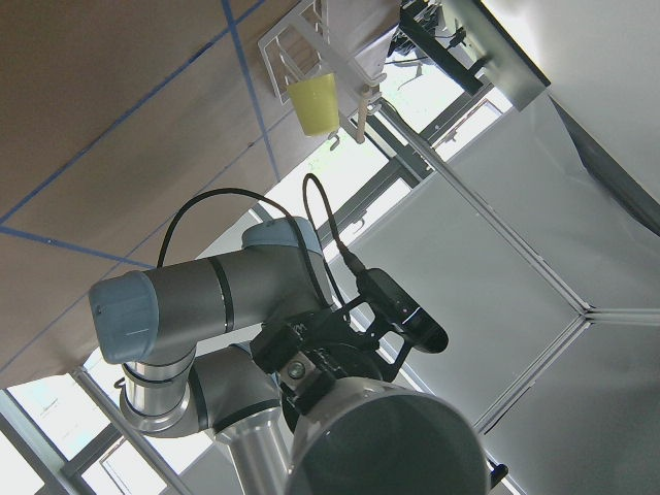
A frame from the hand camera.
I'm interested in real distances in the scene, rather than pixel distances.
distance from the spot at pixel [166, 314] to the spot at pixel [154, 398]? roughly 0.186m
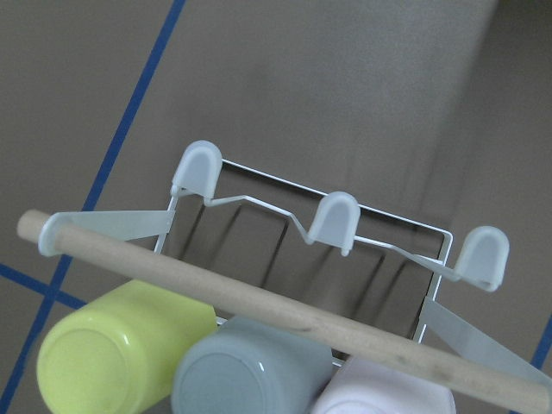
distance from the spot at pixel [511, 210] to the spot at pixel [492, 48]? roughly 0.138m
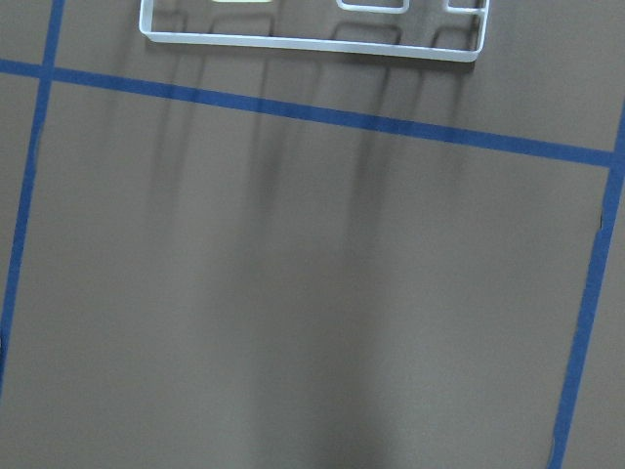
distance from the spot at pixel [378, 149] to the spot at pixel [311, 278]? roughly 0.099m
